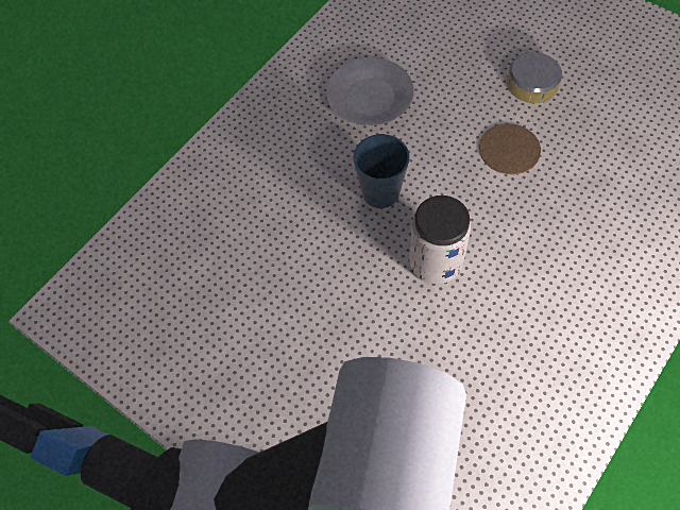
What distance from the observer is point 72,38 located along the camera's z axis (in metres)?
2.264

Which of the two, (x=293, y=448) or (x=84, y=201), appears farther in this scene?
(x=84, y=201)

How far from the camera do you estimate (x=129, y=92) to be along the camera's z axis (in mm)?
2157

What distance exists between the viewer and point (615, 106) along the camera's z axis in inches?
49.10

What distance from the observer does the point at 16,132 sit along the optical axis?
2.108m

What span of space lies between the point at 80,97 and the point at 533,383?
63.79 inches

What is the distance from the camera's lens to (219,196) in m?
1.198

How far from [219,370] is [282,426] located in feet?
0.395

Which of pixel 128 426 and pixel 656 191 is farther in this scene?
pixel 128 426

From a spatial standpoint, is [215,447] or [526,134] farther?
[526,134]

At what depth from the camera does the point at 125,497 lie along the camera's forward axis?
701 mm

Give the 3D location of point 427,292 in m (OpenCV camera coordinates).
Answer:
(0.126, 0.054, 1.105)

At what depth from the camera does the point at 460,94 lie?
127.3cm

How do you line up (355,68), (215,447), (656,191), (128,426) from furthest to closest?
(128,426) → (355,68) → (656,191) → (215,447)

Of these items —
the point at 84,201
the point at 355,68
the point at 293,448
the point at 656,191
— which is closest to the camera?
the point at 293,448

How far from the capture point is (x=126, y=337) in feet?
3.581

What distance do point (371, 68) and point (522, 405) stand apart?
0.611 m

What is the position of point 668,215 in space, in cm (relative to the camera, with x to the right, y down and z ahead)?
(49.3, -6.0, 114.8)

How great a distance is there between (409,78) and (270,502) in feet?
2.726

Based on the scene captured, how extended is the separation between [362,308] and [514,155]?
0.353 metres

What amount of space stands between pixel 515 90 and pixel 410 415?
813 millimetres

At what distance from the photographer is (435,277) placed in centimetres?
108.8

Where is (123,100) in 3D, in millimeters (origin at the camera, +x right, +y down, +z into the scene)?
(-605, -433, 2145)
